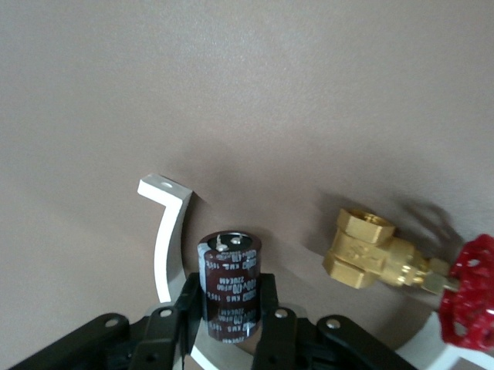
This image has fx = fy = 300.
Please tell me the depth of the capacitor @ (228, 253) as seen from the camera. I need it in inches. ~5.2 inches
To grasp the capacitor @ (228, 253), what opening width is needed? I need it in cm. ~2.7 centimetres
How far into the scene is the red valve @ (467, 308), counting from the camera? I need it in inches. ~4.7 inches
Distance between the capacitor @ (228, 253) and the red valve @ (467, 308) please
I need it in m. ~0.100 metres
